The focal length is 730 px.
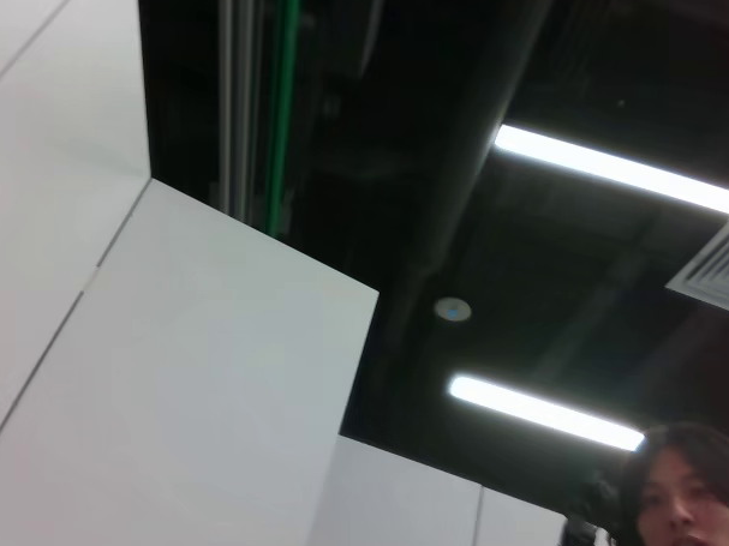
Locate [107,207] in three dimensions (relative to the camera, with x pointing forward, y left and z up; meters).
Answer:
(0.923, 0.324, 0.083)

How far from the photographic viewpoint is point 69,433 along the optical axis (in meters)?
0.811

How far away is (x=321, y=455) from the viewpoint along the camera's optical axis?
949mm

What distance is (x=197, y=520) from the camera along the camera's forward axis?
0.834 m

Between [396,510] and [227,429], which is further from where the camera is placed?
[396,510]

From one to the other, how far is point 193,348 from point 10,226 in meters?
0.327

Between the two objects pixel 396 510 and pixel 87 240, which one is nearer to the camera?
pixel 87 240

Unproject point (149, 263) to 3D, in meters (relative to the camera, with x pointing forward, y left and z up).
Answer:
(0.984, 0.290, 0.013)

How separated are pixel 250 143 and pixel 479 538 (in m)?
1.107

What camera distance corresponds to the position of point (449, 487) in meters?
1.541

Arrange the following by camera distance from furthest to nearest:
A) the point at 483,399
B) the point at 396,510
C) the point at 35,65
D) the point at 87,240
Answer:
the point at 483,399 > the point at 396,510 > the point at 87,240 > the point at 35,65

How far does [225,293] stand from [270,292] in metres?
0.071

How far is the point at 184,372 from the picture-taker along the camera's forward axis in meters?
0.923

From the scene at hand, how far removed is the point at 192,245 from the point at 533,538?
0.947 metres

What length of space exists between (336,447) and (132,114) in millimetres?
886

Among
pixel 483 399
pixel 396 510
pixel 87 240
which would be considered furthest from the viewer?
pixel 483 399

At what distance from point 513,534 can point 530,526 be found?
1.70 inches

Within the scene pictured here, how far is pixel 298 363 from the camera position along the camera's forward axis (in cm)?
101.2

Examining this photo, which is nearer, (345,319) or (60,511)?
(60,511)

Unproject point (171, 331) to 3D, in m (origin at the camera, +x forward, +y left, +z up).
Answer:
(0.945, 0.250, -0.076)

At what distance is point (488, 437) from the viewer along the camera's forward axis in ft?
15.137

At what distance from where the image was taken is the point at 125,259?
966 millimetres

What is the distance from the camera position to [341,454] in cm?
154.0
